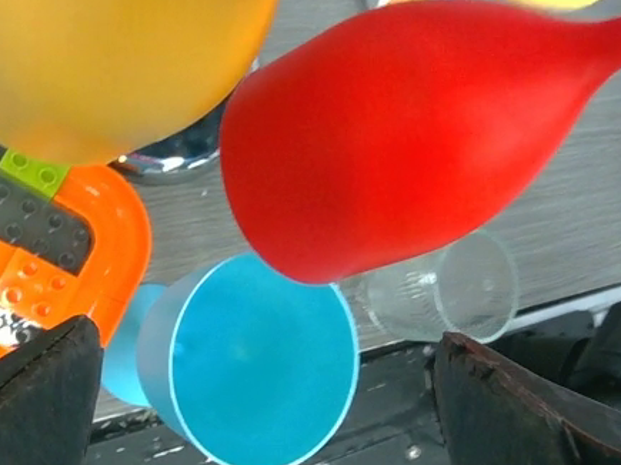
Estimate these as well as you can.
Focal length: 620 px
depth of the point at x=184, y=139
386 millimeters
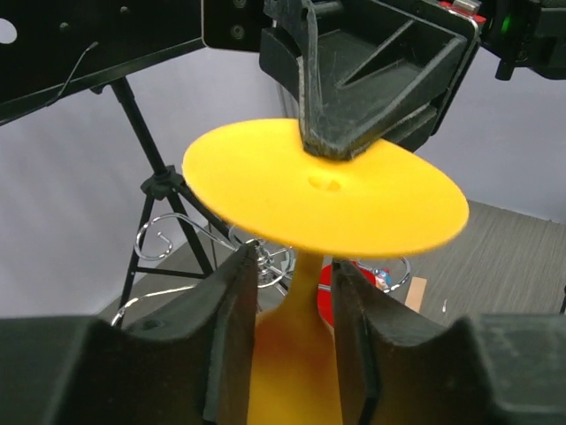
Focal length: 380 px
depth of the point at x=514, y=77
650 millimeters
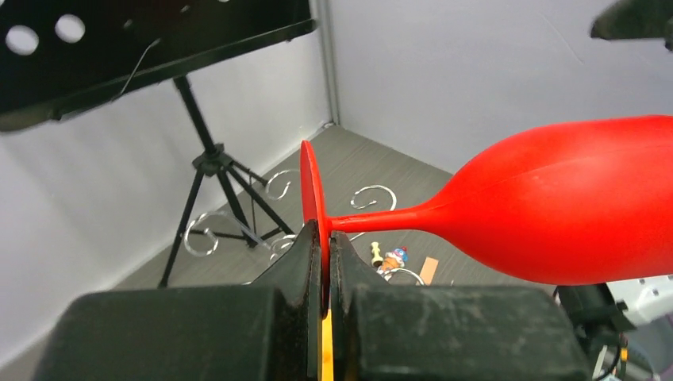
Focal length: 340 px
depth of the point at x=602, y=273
138 millimeters
